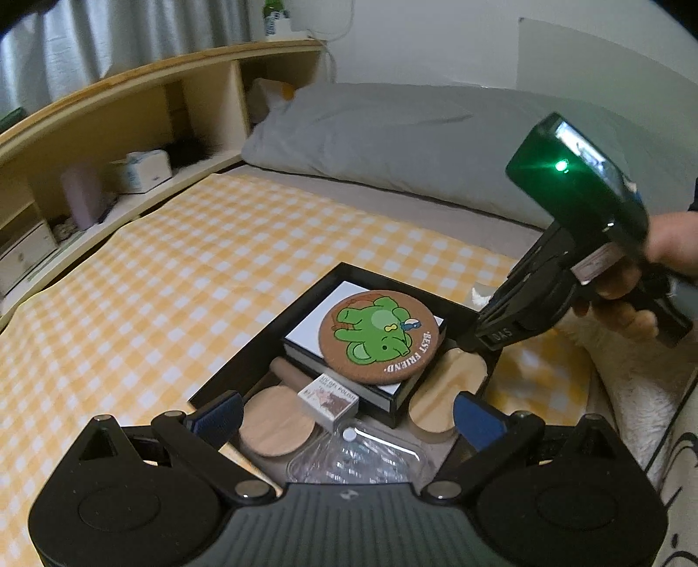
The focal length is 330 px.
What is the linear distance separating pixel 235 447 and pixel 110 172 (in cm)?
74.8

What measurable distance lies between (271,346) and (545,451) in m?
0.234

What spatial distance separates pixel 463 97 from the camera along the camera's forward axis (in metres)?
0.541

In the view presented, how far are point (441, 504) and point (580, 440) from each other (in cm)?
4.8

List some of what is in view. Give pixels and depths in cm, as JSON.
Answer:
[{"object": "small carton", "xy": [328, 400], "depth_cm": 24.1}]

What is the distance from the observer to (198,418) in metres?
0.099

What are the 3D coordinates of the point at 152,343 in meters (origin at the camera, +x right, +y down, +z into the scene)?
(-0.229, 0.030, 0.331)

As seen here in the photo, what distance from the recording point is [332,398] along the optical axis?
24.2cm

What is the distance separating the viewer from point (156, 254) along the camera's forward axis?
44.1cm

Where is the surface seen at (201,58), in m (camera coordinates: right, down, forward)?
(-0.309, -0.546, 0.466)

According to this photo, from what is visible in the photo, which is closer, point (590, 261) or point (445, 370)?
point (590, 261)

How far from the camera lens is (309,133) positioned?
1.927ft

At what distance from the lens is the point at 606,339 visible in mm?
240

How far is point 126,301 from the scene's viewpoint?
37.7cm

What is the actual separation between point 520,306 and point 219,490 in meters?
0.161

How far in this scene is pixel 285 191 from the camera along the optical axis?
0.572 metres

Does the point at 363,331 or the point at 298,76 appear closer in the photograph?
the point at 363,331

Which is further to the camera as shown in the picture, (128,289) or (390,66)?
(390,66)
